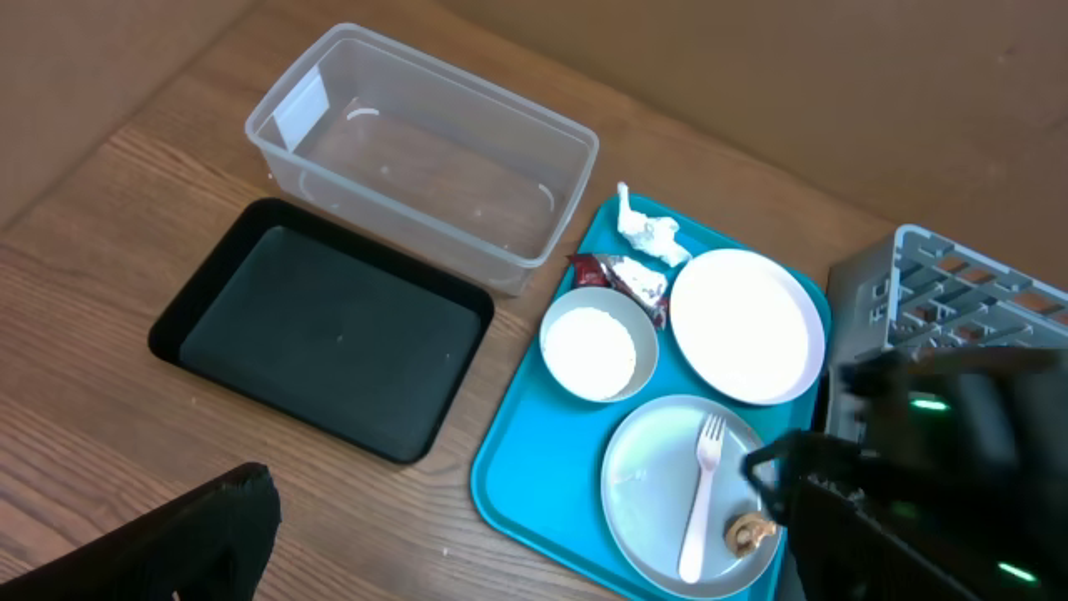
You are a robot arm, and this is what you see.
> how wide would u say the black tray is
roughly 18.8 cm
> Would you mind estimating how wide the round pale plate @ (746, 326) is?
Best guess: 18.5 cm.
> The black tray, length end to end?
I make the black tray about 27.4 cm.
